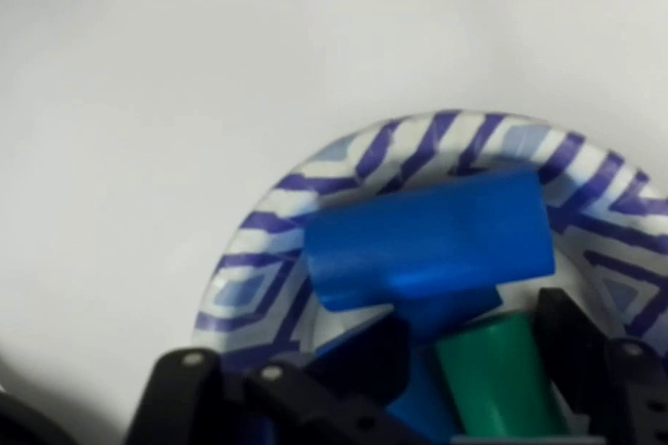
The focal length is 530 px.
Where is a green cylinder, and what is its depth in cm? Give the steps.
Pixel: (487, 355)
Endpoints: (455, 401), (543, 370)
Apparent size = √((543 − 455)² + (401 − 370)²) = 93 px
Physical size ≈ 2.6 cm
Distance = focal length × physical size ÷ apparent size = 530 × 2.6 ÷ 93 = 14.8 cm
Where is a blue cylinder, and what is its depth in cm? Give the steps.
Pixel: (449, 237)
Endpoints: (308, 263), (546, 218)
Apparent size = √((546 − 308)² + (263 − 218)²) = 242 px
Physical size ≈ 6.1 cm
Distance = focal length × physical size ÷ apparent size = 530 × 6.1 ÷ 242 = 13.4 cm
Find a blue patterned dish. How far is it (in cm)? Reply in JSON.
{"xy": [648, 262], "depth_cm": 14.0}
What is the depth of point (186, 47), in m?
0.185
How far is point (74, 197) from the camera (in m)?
0.194
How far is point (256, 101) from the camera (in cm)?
18.2
